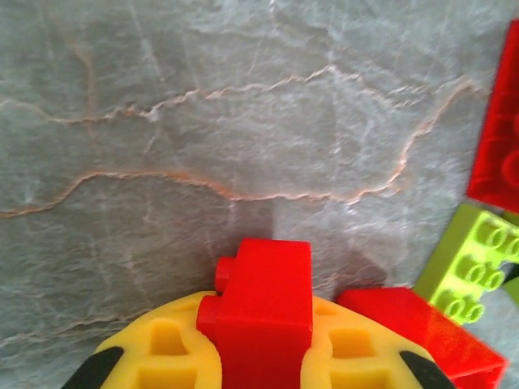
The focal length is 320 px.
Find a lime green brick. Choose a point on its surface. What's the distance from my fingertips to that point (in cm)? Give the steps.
Where the fingertips would meet: at (259, 313), depth ≈ 9.4 cm
Lime green brick: at (474, 263), depth ≈ 12.4 cm
Ahead = object depth - fingertip depth = 12.4 - 9.4 = 3.0 cm
Right of the fingertips ≈ 8.5 cm
Down from the fingertips ≈ -0.8 cm
Straight-line distance = √(ahead² + right² + down²) = √(3.0² + 8.5² + (-0.8)²) = 9.0 cm
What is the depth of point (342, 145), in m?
0.10
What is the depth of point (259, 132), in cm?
8.5
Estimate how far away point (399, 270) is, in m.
0.13
